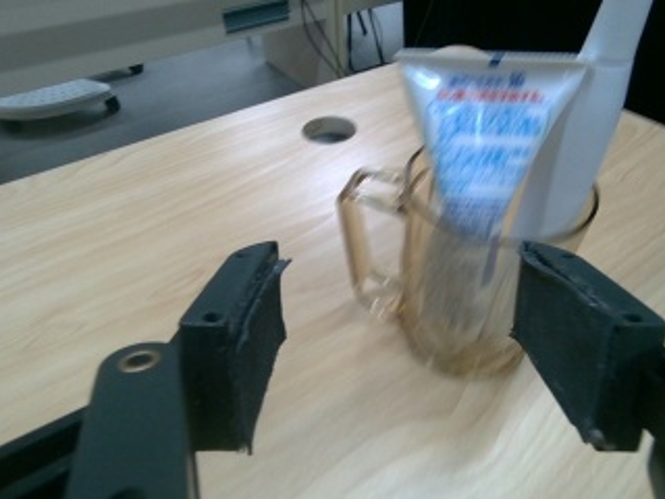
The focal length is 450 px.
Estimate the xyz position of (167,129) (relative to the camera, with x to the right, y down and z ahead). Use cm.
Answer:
(-59.3, -43.1, 164.9)

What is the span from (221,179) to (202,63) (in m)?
1.945

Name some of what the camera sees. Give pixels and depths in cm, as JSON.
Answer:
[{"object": "toothpaste tube", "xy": [487, 146], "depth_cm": 14.6}, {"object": "toothbrush", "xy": [597, 115], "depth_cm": 14.3}, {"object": "mug", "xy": [451, 281], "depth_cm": 17.9}]

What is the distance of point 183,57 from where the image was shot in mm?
2129

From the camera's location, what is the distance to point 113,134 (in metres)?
1.636

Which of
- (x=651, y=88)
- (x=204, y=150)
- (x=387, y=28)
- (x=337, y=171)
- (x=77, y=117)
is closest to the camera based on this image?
(x=337, y=171)

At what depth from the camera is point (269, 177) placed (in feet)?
1.196

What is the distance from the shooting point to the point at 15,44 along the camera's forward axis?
1.110 m

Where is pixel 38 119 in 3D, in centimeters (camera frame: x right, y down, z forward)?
(-110.8, -49.1, 173.9)

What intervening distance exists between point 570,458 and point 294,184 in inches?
10.07

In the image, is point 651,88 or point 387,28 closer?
point 651,88

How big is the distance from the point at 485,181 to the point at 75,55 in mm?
1350

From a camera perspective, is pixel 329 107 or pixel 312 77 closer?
pixel 329 107

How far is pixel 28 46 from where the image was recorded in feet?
3.689

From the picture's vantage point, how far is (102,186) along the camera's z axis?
14.44 inches

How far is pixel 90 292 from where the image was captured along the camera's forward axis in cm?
28.5

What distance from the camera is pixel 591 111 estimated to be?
0.142 m

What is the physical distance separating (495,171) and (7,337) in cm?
27.5
